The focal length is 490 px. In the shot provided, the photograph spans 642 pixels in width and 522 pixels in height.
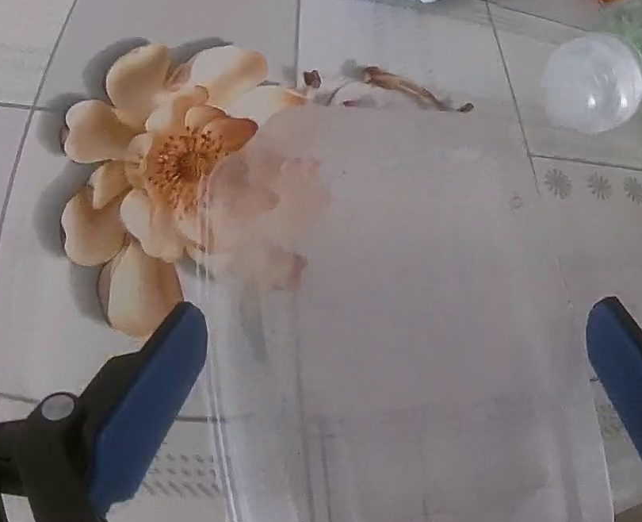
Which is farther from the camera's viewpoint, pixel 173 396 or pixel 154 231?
pixel 154 231

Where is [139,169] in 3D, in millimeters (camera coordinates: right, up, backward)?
(-62, 29, -155)

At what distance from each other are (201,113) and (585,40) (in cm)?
15.1

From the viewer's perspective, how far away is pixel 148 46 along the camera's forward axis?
6.70 inches

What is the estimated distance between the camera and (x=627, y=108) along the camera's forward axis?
0.519 feet

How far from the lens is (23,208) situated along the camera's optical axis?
0.141 meters

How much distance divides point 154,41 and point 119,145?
48 mm

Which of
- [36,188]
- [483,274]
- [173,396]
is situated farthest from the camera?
[483,274]

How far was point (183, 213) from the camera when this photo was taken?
0.505ft

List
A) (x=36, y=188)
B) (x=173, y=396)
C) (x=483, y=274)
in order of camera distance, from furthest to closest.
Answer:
(x=483, y=274), (x=36, y=188), (x=173, y=396)

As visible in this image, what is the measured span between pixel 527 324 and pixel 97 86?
0.593 ft

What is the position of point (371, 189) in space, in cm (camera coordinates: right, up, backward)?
(1.8, 2.5, -17.1)

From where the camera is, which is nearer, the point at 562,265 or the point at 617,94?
the point at 617,94

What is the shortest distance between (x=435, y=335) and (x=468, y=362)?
15 millimetres

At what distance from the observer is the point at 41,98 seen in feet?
0.503

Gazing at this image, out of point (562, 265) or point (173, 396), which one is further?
point (562, 265)

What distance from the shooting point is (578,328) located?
0.557ft

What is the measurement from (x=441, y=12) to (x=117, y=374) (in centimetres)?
21.2

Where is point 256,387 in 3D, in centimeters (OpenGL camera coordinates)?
(-2.0, -3.8, -14.2)

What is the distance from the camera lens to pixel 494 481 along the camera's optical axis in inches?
5.72

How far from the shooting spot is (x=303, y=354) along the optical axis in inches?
5.83

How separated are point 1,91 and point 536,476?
239mm

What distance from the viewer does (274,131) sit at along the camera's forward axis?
17.0 cm
